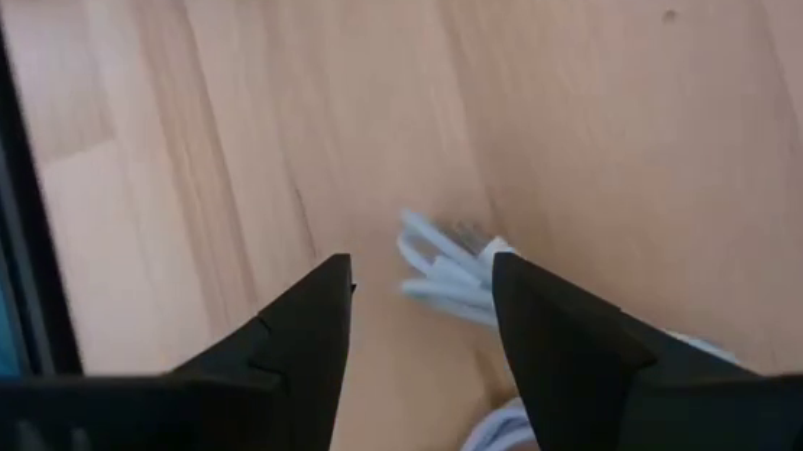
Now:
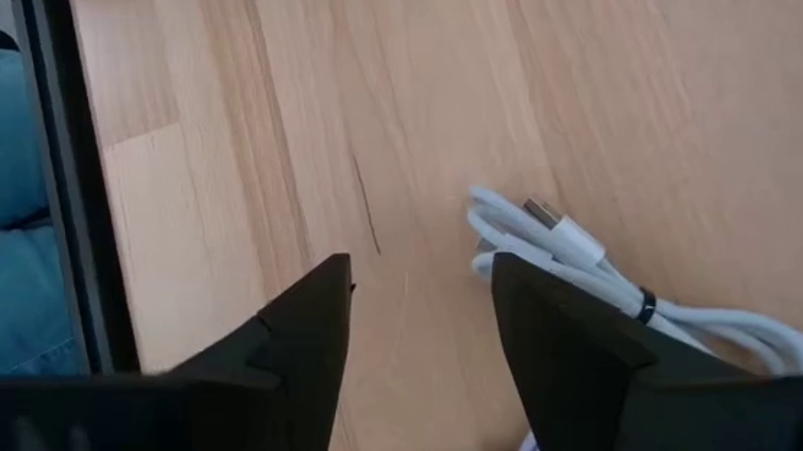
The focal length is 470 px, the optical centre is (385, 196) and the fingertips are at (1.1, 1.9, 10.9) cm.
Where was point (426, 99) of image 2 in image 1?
[360, 113]
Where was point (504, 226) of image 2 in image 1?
[431, 253]
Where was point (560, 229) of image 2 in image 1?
[487, 254]
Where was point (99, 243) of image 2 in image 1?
[37, 256]
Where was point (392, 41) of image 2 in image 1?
[327, 54]
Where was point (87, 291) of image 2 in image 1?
[27, 301]
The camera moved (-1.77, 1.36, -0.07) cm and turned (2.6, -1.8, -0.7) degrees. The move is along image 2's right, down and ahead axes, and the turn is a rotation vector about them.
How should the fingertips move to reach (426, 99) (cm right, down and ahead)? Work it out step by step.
Match in image 1: (360, 113)
Lens distortion: small
With the camera's turn undone = (360, 113) rotated by (-2.6, 1.8, 0.7) degrees = (376, 135)
Disparity in x = 376 - 426 = -50 px
Pixels from centre = 376 - 385 = -9 px
Depth = (focal length × move right - pixels from centre × move ahead) / disparity = (470 × (-1.77) - (-9) × (-0.07)) / (-50) = (-831.9 - 0.63) / (-50) = -832.53 / (-50) = 16.7 cm
Right of the camera = (x - centre x) × depth / focal length = (426 - 385) × 16.7 / 470 = 1.5 cm
Down from the camera = (y - centre y) × depth / focal length = (99 - 196) × 16.7 / 470 = -3.4 cm
Offset = (right, down, depth) - fingertips = (1.5, -3.4, 16.7) - (1.1, 1.9, 10.9) = (0.4, -5.3, 5.8) cm
Would closing now pinch that exact spot? no
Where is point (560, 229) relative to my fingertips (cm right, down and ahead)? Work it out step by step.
Match in image 1: (487, 254)
Lens distortion: small
With the camera's turn undone = (487, 254) rotated by (-2.6, 1.8, 0.7) degrees = (502, 278)
Disparity in x = 502 - 560 = -58 px
Pixels from centre = 502 - 385 = 117 px
Depth = (focal length × move right - pixels from centre × move ahead) / disparity = (470 × (-1.77) - 117 × (-0.07)) / (-58) = (-831.9 - (-8.19)) / (-58) = -823.71 / (-58) = 14.2 cm
Right of the camera = (x - centre x) × depth / focal length = (560 - 385) × 14.2 / 470 = 5.3 cm
Down from the camera = (y - centre y) × depth / focal length = (229 - 196) × 14.2 / 470 = 1.0 cm
Offset = (right, down, depth) - fingertips = (5.3, 1.0, 14.2) - (1.1, 1.9, 10.9) = (4.2, -0.9, 3.3) cm
Would closing now pinch that exact spot? no
